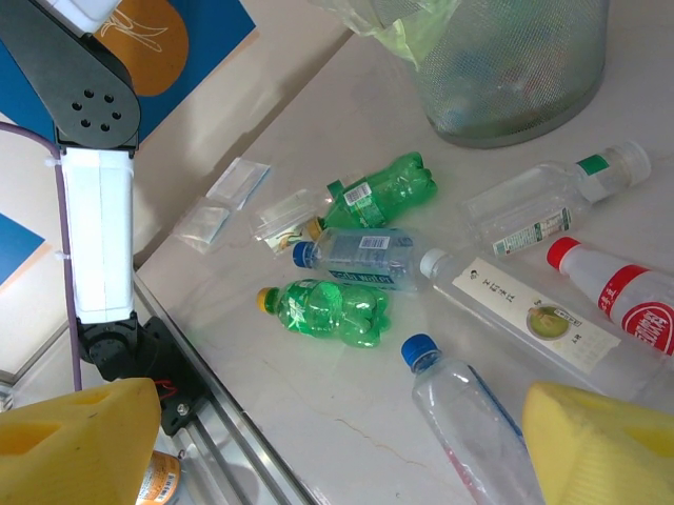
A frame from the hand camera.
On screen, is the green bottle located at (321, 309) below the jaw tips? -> no
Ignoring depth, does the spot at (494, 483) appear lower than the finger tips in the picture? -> yes
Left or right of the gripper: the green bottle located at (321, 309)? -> left
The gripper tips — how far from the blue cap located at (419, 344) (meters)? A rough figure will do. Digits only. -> 0.28
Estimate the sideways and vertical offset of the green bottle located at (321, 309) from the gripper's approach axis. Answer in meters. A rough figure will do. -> left by 0.02 / down by 0.17
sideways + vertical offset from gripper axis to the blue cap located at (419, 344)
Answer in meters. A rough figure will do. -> right by 0.07 / down by 0.16
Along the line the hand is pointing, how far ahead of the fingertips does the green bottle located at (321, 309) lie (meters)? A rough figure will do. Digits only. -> 0.28
